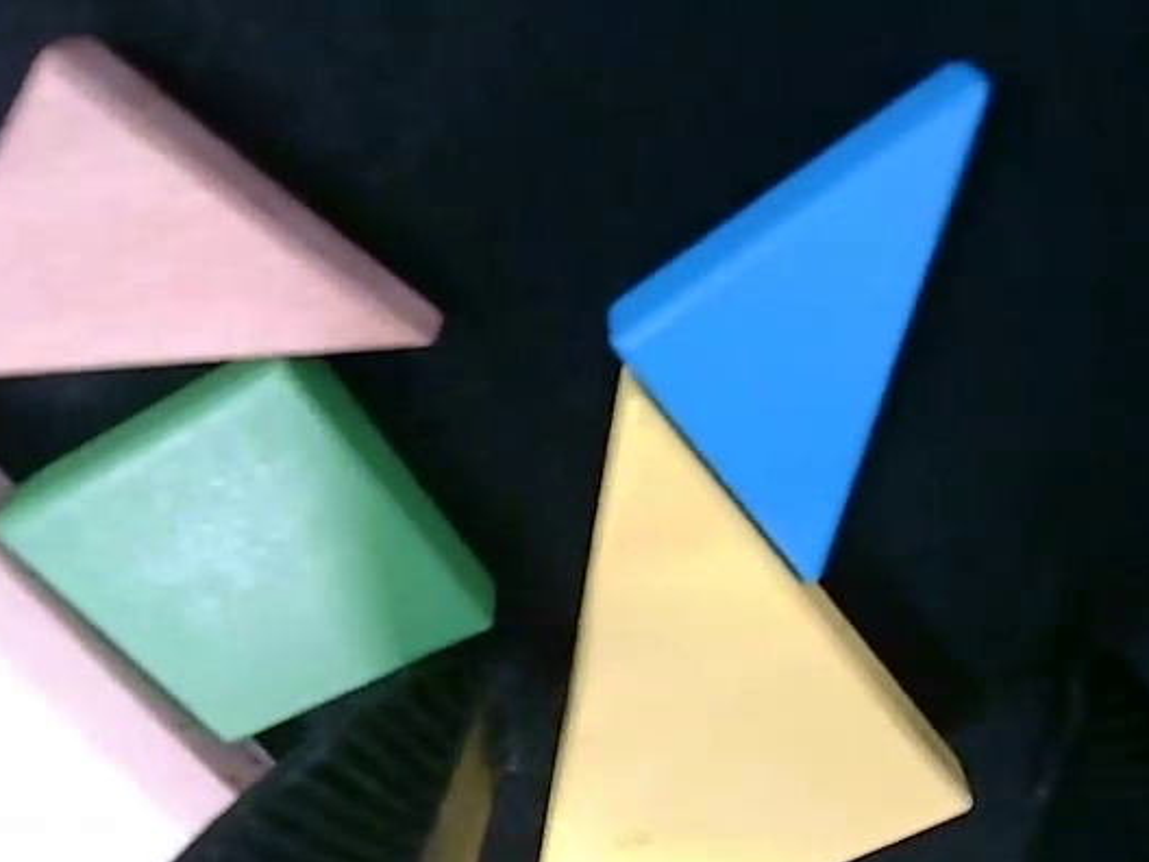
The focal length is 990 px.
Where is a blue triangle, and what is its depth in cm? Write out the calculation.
Position in the image: (797, 327)
Edge pixels: (686, 250), (905, 328)
Size in pixels = sqrt((905 - 686)^2 + (328 - 250)^2) = 232 px
True size: about 1.9 cm
Depth = focal length * true size / size in pixels = 990 * 1.9 / 232 = 8.1 cm
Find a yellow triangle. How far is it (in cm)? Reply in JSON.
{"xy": [712, 741], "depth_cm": 10.9}
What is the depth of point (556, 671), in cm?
11.4
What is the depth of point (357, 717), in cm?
10.2
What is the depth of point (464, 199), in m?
0.081
